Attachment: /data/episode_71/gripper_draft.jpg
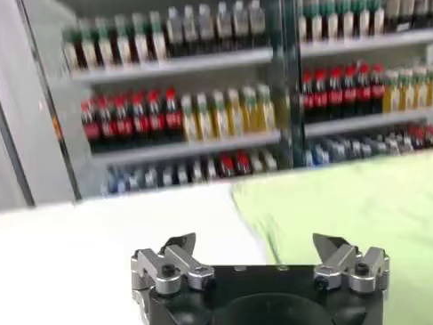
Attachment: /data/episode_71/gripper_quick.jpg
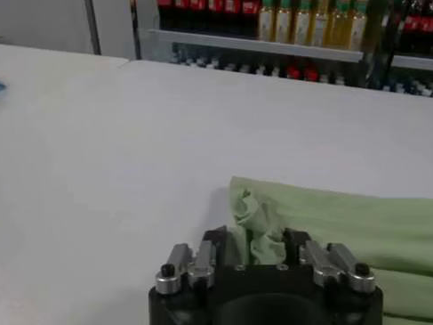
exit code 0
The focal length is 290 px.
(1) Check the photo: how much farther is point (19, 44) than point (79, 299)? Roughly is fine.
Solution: 2.0 metres
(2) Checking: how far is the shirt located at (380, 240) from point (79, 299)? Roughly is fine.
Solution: 0.2 metres
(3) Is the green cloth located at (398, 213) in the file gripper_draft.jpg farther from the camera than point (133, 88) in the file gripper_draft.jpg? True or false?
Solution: False
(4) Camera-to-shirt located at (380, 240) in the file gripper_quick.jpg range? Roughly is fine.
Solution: 0.2 metres
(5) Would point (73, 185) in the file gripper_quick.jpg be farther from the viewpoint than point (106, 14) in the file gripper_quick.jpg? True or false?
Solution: False
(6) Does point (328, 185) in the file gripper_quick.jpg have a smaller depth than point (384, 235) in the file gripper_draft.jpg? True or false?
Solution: True
